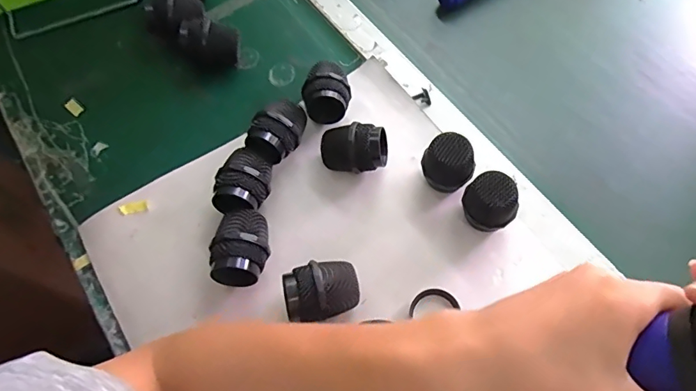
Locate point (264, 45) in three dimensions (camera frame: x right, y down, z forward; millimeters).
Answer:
(-94, -173, 529)

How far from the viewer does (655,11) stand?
1.755ft

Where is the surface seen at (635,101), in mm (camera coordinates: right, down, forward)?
(322, -105, 484)

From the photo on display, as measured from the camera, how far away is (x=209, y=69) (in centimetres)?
51.1

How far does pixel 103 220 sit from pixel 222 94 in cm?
17.1

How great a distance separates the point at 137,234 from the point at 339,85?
237 millimetres

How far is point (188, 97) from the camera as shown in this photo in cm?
50.4

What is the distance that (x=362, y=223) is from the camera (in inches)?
17.09

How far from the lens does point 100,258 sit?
0.447 metres

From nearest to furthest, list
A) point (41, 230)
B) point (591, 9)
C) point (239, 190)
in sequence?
point (239, 190), point (591, 9), point (41, 230)

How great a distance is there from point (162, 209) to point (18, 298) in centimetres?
63.3

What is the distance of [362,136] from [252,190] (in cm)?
11.0

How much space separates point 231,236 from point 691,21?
1.942 ft

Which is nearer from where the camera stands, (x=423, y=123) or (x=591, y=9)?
(x=423, y=123)

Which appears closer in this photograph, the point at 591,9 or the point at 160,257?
the point at 160,257

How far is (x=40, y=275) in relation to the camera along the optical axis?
90.1cm

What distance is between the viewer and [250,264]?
0.399 meters

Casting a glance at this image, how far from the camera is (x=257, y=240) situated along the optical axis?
0.401 metres

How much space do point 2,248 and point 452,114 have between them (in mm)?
782

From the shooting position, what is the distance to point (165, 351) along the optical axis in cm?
33.4

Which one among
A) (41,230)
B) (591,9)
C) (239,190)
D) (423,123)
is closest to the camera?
(239,190)

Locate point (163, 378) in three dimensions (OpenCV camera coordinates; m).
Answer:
(-0.117, 0.117, 0.316)

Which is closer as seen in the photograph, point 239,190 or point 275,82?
point 239,190
